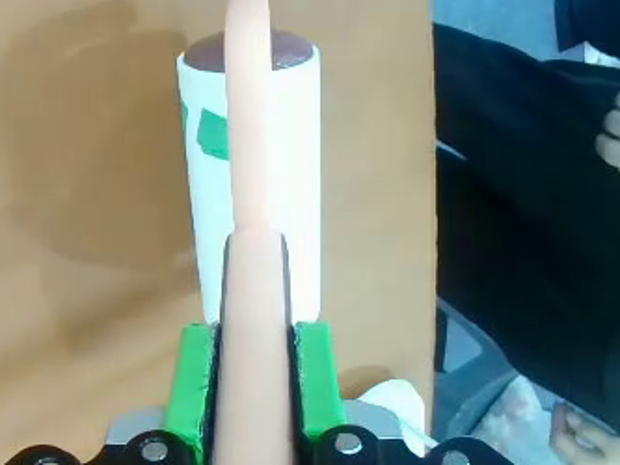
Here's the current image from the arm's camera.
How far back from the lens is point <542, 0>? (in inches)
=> 63.4 inches
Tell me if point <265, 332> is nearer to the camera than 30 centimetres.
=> yes
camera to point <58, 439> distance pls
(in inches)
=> 10.2 inches
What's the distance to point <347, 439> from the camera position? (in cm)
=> 10.6 centimetres
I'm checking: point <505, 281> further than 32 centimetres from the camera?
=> yes
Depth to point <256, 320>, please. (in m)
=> 0.137 metres
